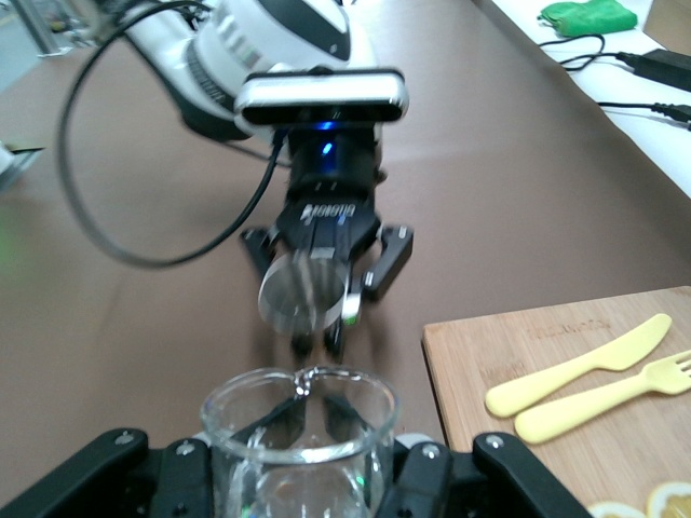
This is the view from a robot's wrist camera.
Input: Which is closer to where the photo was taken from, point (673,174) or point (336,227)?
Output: point (336,227)
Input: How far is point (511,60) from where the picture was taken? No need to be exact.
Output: approximately 0.77 m
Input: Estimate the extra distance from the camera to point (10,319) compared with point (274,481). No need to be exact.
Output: approximately 0.36 m
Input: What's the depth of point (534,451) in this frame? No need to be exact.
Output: approximately 0.28 m
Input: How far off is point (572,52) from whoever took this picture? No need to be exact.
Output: approximately 0.77 m
